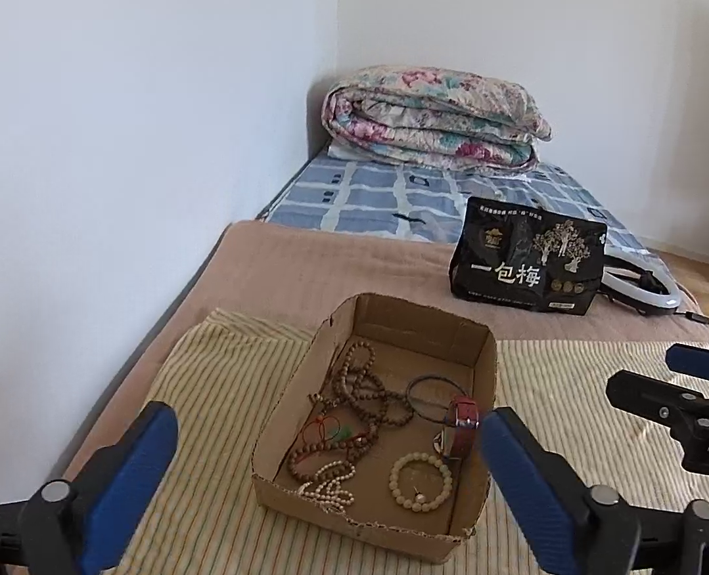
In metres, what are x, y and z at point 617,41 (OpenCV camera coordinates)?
(1.204, -1.103, 1.280)

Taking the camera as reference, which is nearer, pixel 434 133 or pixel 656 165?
pixel 434 133

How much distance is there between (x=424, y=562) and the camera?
264 millimetres

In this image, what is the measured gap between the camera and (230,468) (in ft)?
1.06

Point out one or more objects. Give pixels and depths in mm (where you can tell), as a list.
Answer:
- pale bead bracelet [421,482]
- shallow cardboard box [482,363]: 427 mm
- dark thin bangle [433,396]
- white bead strand [324,491]
- red-strapped watch [462,430]: 320 mm

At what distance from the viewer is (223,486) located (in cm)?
30.6

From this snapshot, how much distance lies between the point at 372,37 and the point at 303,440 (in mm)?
1632

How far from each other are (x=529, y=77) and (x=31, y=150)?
5.839 ft

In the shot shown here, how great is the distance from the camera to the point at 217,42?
52.4 cm

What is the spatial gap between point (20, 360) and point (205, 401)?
19.2 centimetres

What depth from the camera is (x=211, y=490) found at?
0.988 feet

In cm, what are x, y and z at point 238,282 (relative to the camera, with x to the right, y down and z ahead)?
(-16.8, -0.8, 57.5)

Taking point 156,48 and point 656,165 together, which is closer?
point 156,48

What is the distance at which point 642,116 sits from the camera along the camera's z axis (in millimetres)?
1432

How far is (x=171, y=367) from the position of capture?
410 mm

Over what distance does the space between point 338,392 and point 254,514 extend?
0.15 meters

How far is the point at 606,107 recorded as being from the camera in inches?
57.41

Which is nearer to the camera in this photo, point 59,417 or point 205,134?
point 59,417
